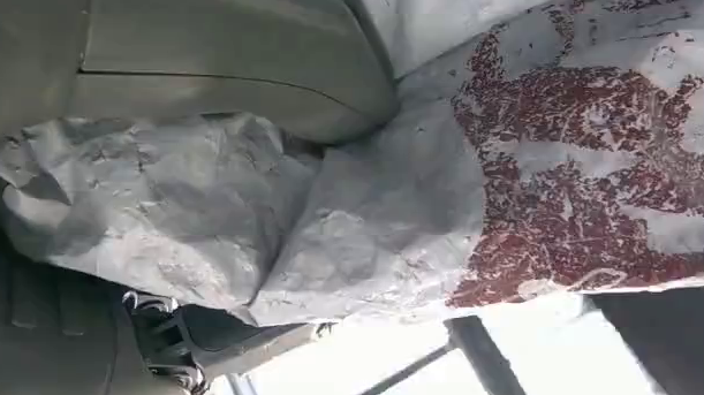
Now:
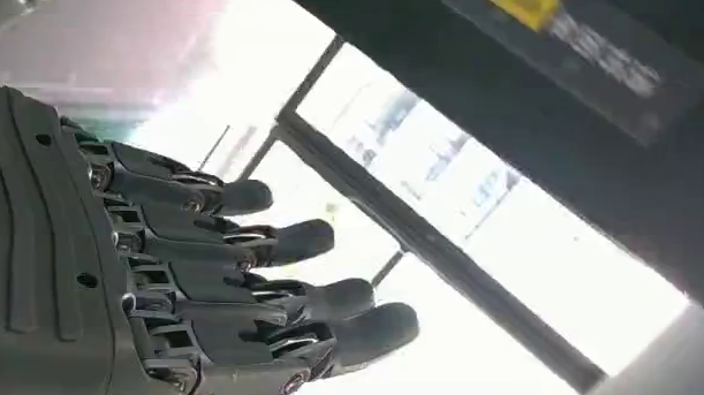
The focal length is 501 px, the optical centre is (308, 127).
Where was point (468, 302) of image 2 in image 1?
out of view
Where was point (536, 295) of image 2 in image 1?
out of view
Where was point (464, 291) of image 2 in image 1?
out of view
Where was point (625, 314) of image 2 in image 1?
out of view
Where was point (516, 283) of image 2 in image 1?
out of view
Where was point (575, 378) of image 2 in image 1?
out of view
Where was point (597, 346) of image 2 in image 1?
out of view
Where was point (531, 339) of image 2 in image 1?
out of view
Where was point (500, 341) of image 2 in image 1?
out of view
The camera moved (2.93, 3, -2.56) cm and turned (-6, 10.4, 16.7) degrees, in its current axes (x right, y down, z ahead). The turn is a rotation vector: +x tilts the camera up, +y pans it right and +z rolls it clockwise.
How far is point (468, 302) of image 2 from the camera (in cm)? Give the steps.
In image 1: out of view, so can't triangulate
Depth ≈ 277.5 cm
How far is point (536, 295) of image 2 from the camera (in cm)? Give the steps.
In image 1: out of view, so can't triangulate
Depth ≈ 270.4 cm
